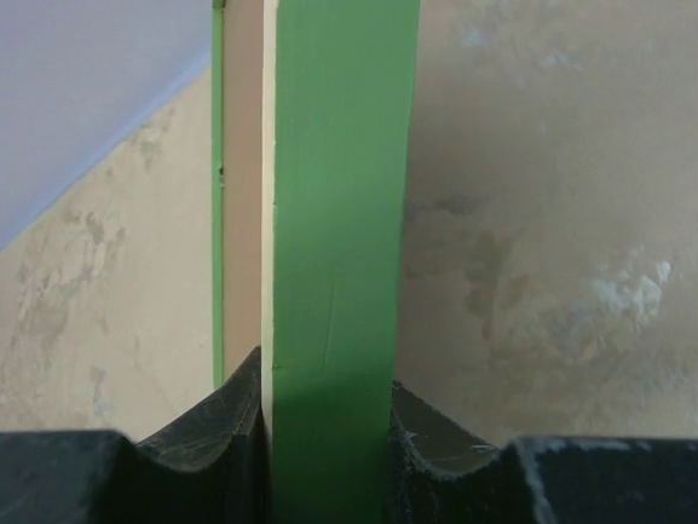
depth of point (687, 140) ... 304 millimeters
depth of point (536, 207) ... 346 millimeters
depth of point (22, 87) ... 498 millimeters
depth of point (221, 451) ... 69 millimeters
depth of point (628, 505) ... 31 millimeters
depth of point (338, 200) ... 77 millimeters
